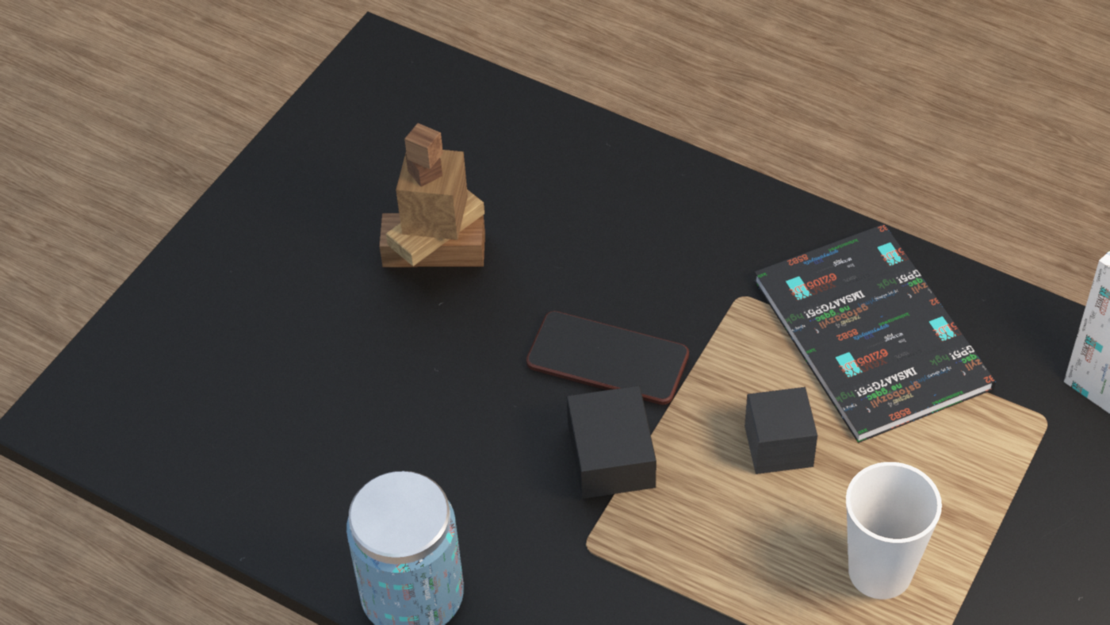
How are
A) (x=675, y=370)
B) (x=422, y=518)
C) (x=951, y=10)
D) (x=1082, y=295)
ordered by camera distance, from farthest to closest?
(x=951, y=10) → (x=1082, y=295) → (x=675, y=370) → (x=422, y=518)

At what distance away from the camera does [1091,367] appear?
5.987 feet

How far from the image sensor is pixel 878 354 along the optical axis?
1.874 m

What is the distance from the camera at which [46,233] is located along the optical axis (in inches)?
113.15

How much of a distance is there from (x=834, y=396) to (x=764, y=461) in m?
0.100

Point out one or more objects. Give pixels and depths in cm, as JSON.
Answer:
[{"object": "block", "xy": [423, 146], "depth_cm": 184.2}, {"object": "book", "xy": [873, 332], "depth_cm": 188.9}]

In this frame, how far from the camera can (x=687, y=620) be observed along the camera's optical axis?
1.731 metres

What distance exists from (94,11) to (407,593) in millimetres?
1734

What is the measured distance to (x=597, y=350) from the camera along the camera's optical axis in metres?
1.896

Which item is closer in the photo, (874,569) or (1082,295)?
(874,569)

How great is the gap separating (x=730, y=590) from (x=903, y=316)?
1.083ft

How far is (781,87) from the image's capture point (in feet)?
9.858

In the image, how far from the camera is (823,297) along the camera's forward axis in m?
1.916

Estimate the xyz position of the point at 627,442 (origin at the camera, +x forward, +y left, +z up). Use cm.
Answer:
(178.5, -6.3, -11.3)

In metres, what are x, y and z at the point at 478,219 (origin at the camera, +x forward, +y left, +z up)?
(1.966, 0.074, 0.090)

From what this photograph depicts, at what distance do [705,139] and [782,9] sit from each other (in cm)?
29.2

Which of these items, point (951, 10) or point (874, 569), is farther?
point (951, 10)

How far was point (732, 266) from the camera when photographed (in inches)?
77.25
